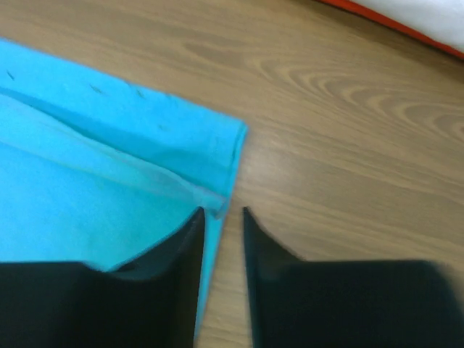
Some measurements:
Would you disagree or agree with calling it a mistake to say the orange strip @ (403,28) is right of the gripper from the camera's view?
Disagree.
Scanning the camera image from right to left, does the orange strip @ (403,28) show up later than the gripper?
No.
